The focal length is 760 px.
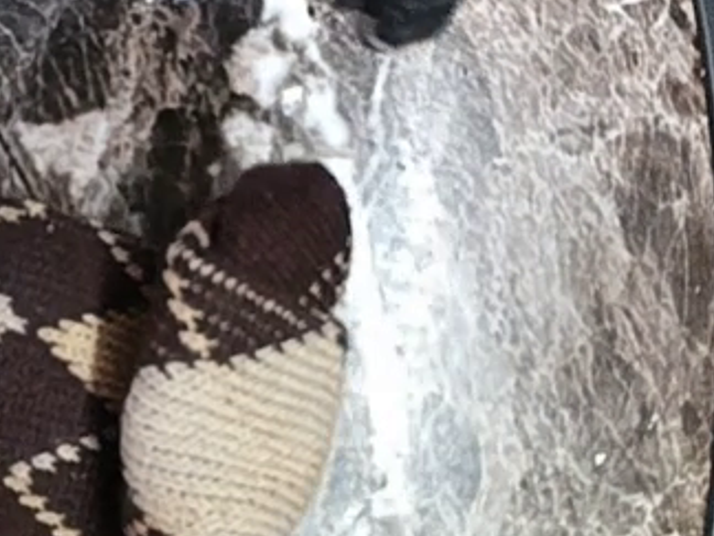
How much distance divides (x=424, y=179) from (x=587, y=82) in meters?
0.044

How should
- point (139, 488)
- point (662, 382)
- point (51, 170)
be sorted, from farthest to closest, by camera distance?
point (662, 382)
point (51, 170)
point (139, 488)

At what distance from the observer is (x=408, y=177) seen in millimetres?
127

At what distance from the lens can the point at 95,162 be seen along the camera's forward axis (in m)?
0.112

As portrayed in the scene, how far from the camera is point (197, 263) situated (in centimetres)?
8.0

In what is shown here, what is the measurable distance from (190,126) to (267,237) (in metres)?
0.041

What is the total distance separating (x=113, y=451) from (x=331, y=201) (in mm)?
42

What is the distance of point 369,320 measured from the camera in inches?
4.72

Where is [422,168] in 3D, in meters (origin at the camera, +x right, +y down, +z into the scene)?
(0.011, -0.017, 0.128)

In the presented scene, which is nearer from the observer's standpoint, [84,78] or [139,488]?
[139,488]

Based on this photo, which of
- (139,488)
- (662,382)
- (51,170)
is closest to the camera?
(139,488)

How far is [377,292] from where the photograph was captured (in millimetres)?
121

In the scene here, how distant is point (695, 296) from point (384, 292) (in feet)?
0.216

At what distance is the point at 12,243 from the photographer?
9.3cm

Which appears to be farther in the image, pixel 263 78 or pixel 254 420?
pixel 263 78

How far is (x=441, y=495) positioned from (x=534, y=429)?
20 millimetres

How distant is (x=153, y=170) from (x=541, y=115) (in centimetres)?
7.2

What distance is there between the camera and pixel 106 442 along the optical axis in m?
0.091

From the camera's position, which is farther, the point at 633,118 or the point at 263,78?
the point at 633,118

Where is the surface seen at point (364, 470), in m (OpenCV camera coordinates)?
(0.002, 0.031, 0.115)

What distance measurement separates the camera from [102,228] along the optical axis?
10.0cm

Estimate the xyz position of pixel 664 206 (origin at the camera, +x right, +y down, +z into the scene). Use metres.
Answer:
(0.062, -0.011, 0.143)

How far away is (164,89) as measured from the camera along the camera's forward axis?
118 millimetres
